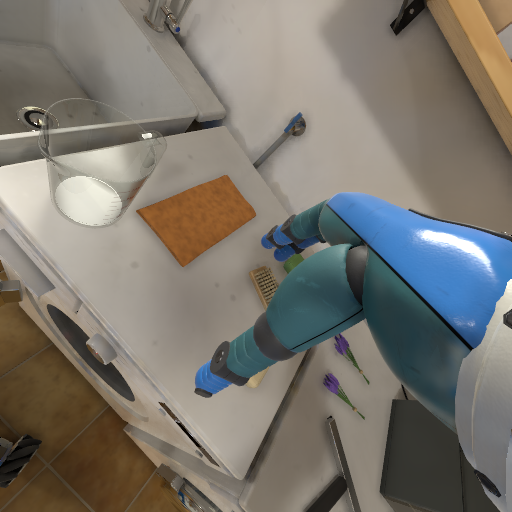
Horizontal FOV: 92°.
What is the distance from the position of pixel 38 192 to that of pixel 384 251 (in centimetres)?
47.1

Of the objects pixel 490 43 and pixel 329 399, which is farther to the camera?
pixel 329 399

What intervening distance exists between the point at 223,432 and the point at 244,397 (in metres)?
0.06

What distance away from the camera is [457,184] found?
54.1 cm

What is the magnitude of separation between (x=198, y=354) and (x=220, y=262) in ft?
0.61

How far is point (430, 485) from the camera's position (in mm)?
518

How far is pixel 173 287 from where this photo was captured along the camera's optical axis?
0.44 meters

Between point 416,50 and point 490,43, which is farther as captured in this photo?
point 416,50

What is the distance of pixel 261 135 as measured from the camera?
0.72m

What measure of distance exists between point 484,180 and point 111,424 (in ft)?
4.63

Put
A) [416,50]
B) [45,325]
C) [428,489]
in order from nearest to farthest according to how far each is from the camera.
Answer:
1. [416,50]
2. [428,489]
3. [45,325]

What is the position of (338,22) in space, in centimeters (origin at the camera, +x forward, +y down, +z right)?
(51.3, -49.1, 17.3)

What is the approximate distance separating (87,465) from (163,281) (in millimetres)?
957

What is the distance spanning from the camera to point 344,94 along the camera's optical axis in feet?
1.86

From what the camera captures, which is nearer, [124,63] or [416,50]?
[416,50]

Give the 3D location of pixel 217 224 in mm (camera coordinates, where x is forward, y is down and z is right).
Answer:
(542, -70, -85)

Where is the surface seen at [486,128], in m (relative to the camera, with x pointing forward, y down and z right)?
(0.476, -0.249, 0.450)

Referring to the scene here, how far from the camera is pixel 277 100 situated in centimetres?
65.1

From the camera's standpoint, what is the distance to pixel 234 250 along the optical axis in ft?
1.83

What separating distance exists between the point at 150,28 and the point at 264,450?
40.08 inches

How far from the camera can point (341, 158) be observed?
2.096 feet

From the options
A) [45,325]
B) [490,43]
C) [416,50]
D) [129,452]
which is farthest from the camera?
[129,452]

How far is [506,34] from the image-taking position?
0.41m
